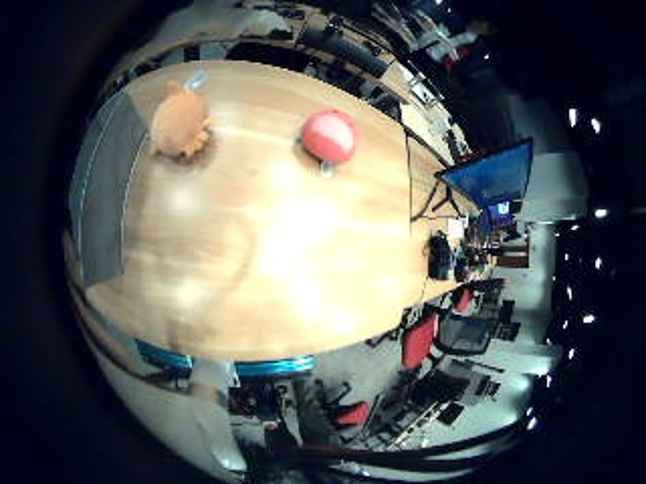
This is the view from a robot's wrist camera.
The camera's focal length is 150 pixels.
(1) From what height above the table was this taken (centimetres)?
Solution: 30.2 cm.
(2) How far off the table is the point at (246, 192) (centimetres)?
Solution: 0.0 cm.
